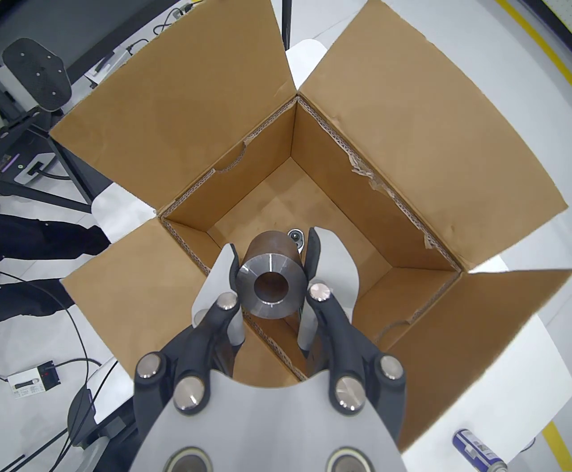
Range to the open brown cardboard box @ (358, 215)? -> approximately 14.4 inches
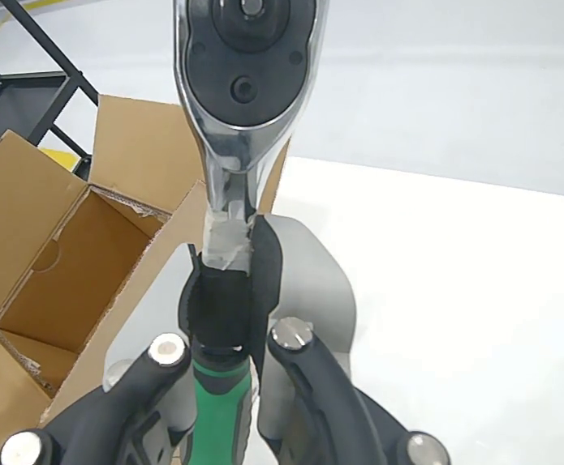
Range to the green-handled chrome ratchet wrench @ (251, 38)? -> approximately 3.4 inches
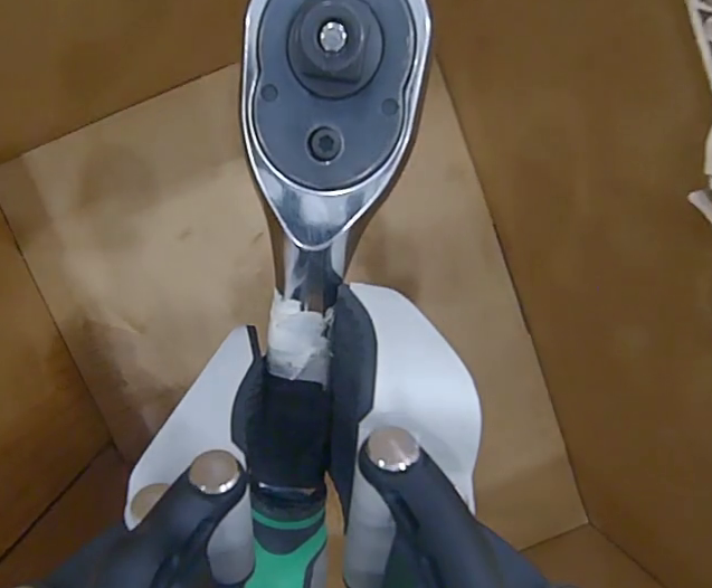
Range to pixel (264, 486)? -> approximately 4.6 inches
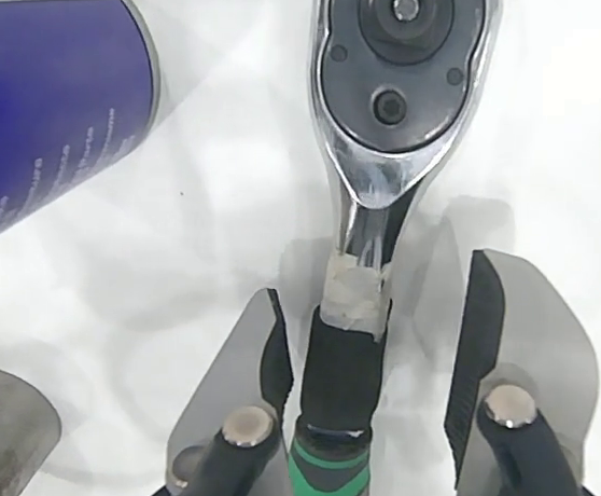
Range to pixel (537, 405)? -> approximately 3.1 inches
